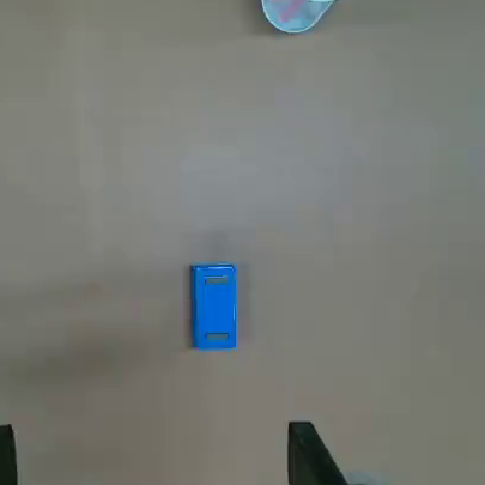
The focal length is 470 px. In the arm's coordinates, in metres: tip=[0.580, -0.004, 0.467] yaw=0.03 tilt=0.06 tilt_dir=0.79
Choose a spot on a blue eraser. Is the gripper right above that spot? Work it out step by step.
Blue eraser: at (212, 279)
Where the gripper would land: (161, 278)
Gap right in the picture ~ 0.064 m
Gap up in the picture ~ 0.001 m
Picture right, in the arm's axes = (cos(yaw), sin(yaw)) = (cos(0.03), sin(0.03)) = (1.000, 0.030)
Picture up, in the arm's axes = (-sin(yaw), cos(yaw)) = (-0.030, 1.000)
Move = gap right * picture right + gap up * picture up = 0.064 * (1.000, 0.030) + 0.001 * (-0.030, 1.000) = (0.064, 0.003) m
Goal = tip + move = (0.580, -0.004) + (0.064, 0.003) = (0.644, -0.001) m
Length of the move = sqrt(0.064**2 + 0.003**2) = 0.064 m
Lined up (within 0.02 m)? 0.064 >= 0.02, so no
